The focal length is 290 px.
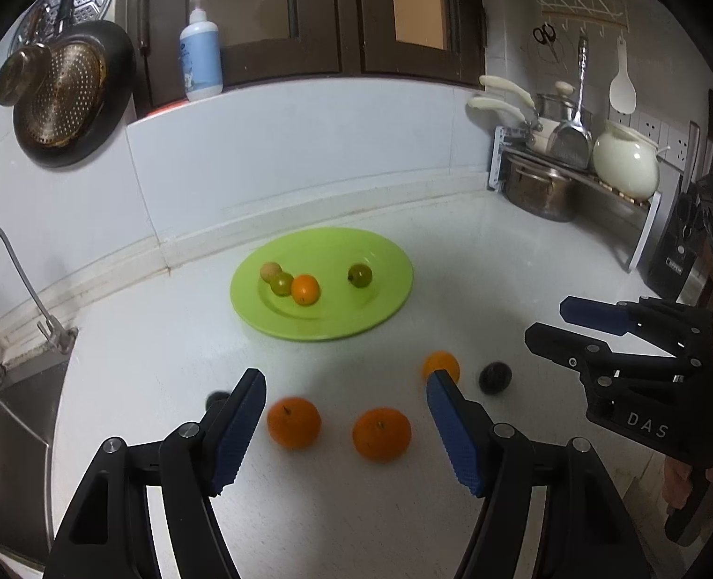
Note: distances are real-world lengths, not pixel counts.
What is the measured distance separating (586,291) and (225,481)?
465 mm

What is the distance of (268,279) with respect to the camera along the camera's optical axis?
12.97 inches

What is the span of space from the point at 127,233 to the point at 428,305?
455 millimetres

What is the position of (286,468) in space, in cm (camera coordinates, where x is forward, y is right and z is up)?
(17.8, -5.1, -13.2)

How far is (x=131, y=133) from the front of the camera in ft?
0.88

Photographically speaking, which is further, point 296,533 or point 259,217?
point 259,217

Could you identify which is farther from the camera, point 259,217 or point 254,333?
point 259,217

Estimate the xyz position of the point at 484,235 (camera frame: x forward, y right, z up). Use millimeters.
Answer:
(446, 215, 92)

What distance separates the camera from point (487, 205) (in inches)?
21.90

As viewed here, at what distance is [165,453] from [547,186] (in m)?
0.66

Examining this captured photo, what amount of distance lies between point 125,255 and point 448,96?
0.66 metres

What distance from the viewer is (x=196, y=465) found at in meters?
0.06

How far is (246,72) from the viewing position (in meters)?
0.35

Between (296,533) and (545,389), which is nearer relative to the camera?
(296,533)

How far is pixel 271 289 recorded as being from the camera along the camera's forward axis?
0.33 m

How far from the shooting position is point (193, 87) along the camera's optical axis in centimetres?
28.6

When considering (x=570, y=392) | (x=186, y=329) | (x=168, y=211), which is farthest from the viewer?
(x=168, y=211)

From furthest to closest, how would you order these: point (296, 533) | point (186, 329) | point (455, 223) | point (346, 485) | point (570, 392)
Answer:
point (455, 223) > point (186, 329) > point (570, 392) > point (346, 485) > point (296, 533)

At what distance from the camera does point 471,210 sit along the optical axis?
1.735ft

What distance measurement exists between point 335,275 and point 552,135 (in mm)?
518

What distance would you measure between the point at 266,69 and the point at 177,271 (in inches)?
14.46

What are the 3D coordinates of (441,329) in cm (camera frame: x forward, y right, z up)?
(28.6, 8.8, -4.1)

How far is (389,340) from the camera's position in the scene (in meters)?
0.28
